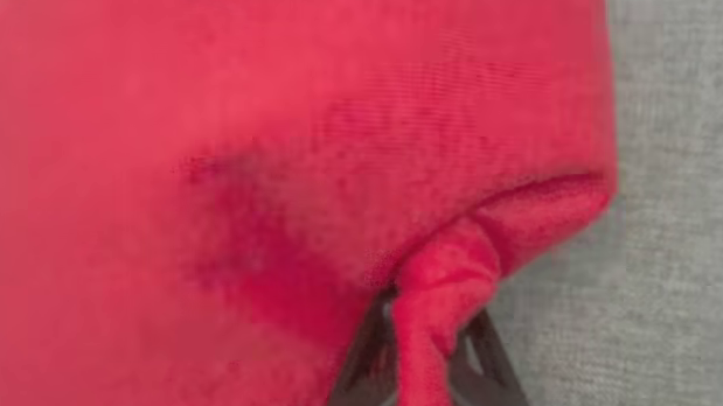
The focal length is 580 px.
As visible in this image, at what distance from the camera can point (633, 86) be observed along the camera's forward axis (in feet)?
0.391

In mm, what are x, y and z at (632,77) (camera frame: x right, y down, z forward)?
(56, -26, 120)

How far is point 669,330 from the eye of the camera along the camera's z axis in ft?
0.341

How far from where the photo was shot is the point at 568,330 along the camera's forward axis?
11.0 cm

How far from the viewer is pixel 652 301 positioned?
10.6cm

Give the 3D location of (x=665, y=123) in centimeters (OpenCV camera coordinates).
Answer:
(6.1, -1.6, 11.5)

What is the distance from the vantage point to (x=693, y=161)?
4.37 inches

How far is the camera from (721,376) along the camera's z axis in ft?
0.325

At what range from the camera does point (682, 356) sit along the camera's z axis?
0.102m

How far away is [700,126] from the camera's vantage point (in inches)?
4.44

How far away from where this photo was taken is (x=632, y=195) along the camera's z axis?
11.3 centimetres
